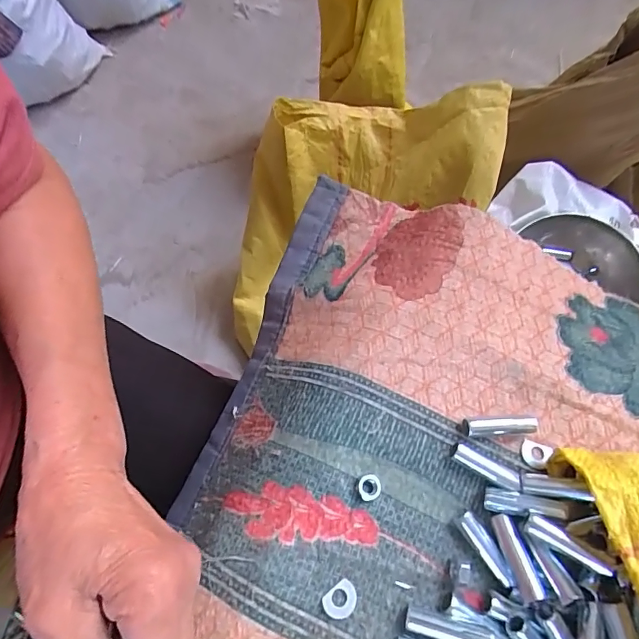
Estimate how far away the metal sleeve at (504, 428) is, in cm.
27.0
